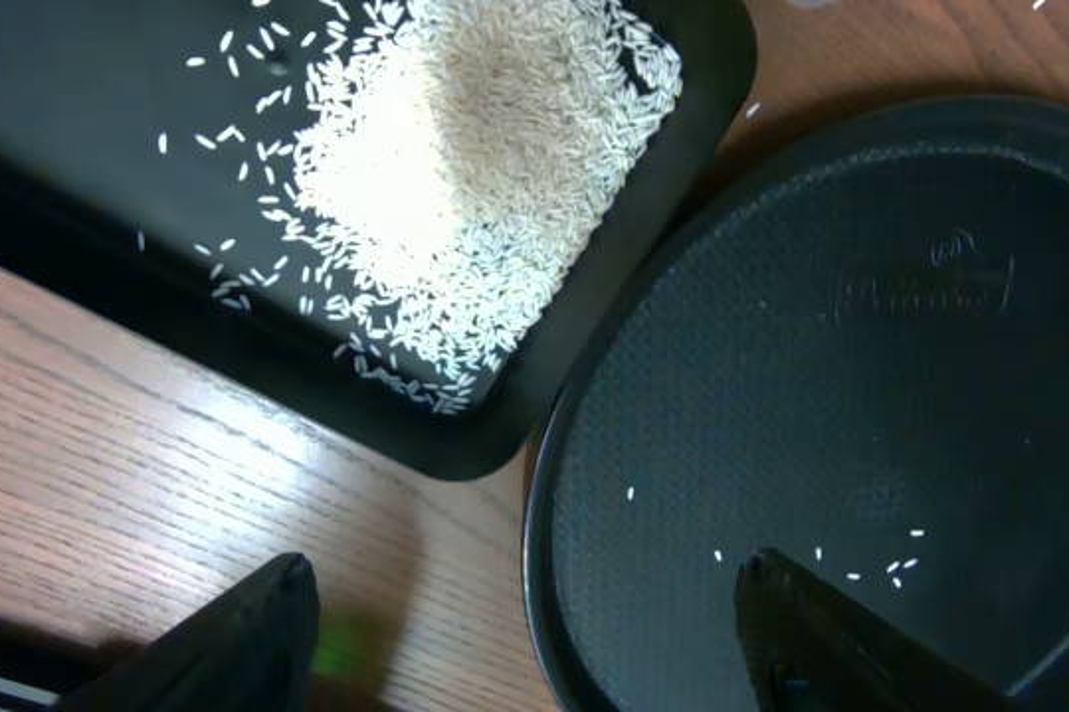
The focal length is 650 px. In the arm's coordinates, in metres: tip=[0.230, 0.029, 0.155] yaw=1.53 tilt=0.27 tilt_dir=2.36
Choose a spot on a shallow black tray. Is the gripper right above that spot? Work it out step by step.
Shallow black tray: at (42, 88)
Spot straight below the gripper: (448, 339)
Offset right in the picture ≈ -0.131 m
Offset up in the picture ≈ 0.088 m
Picture right, in the arm's axes = (cos(yaw), sin(yaw)) = (cos(1.53), sin(1.53)) = (0.041, 0.999)
Picture up, in the arm's axes = (-sin(yaw), cos(yaw)) = (-0.999, 0.041)
Move = offset right · picture right + offset up · picture up = -0.131 · (0.041, 0.999) + 0.088 · (-0.999, 0.041) = (-0.093, -0.127) m
Goal = tip + move = (0.230, 0.029) + (-0.093, -0.127) = (0.137, -0.098) m
Distance to move = √((-0.093)² + (-0.127)²) = 0.157 m
Lined up (within 0.02 m)? 0.157 ≥ 0.02, so no
